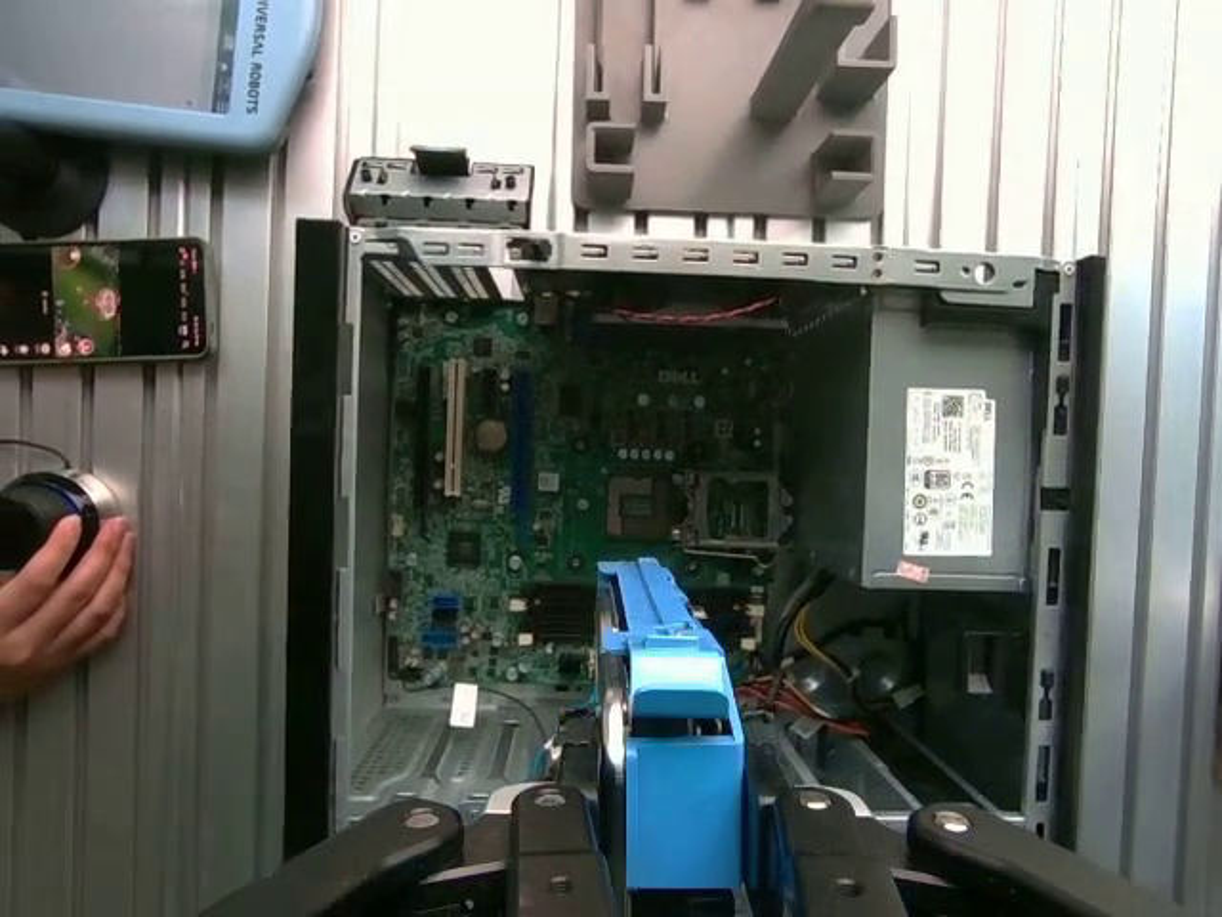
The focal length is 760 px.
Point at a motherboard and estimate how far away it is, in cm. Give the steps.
Location: (566, 438)
Endpoints: (392, 492), (785, 497)
Apparent size = √((785 − 392)² + (497 − 492)²) = 393 px
Physical size ≈ 24.7 cm
Depth = focal length × physical size / apparent size = 760 × 24.7 / 393 = 47.8 cm
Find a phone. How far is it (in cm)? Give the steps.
Location: (79, 300)
Endpoints: (103, 242), (106, 360)
Apparent size = √((106 − 103)² + (360 − 242)²) = 118 px
Physical size ≈ 7.5 cm
Depth = focal length × physical size / apparent size = 760 × 7.5 / 118 = 48.3 cm
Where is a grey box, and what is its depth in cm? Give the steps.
Location: (863, 352)
Endpoints: (909, 586), (918, 294)
Apparent size = √((918 − 909)² + (586 − 294)²) = 292 px
Physical size ≈ 13.5 cm
Depth = focal length × physical size / apparent size = 760 × 13.5 / 292 = 35.1 cm
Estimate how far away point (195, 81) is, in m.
0.46
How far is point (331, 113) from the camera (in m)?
0.49
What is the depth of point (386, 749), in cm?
41.9
